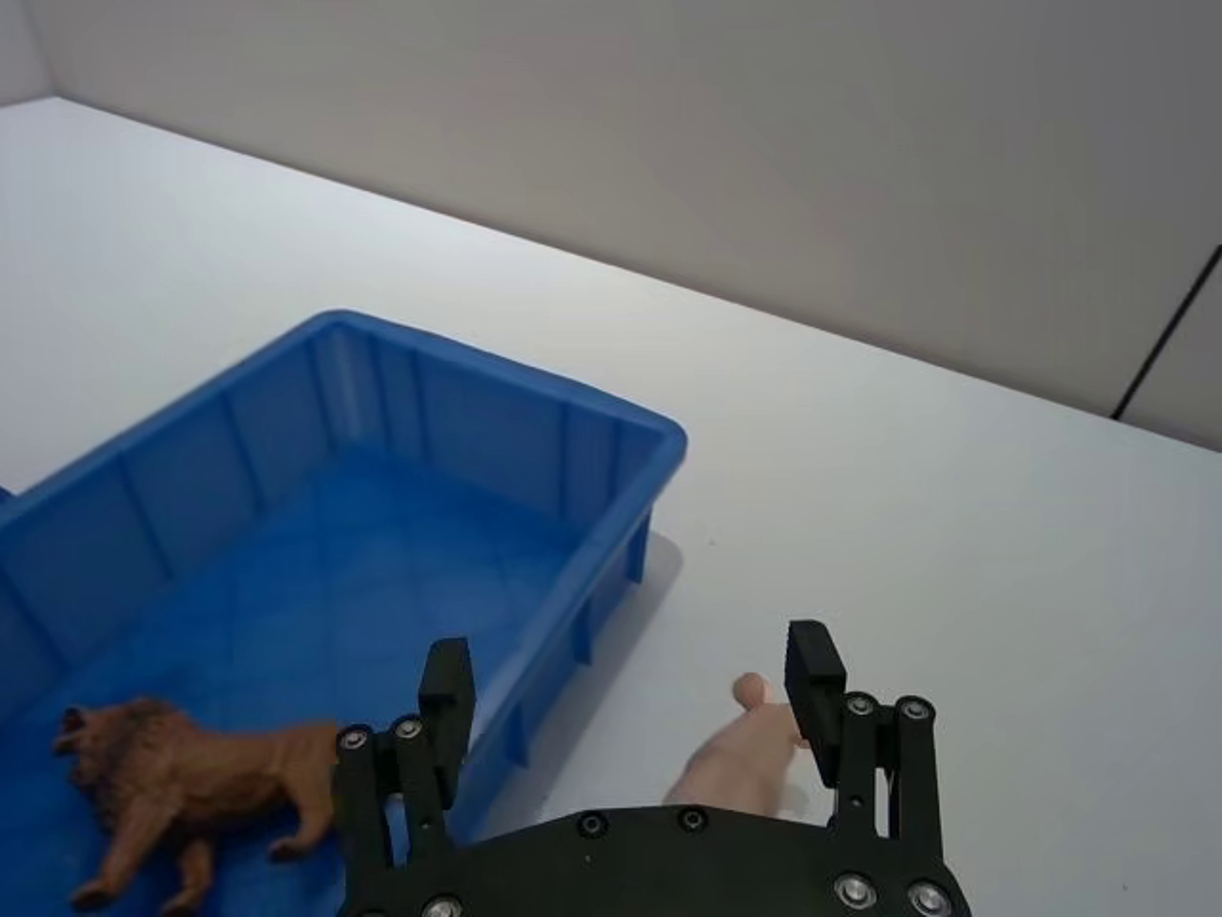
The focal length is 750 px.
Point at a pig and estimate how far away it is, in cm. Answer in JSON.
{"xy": [736, 763], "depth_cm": 21.3}
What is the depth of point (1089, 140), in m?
0.409
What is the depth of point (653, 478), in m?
0.263
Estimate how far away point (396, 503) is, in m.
0.335
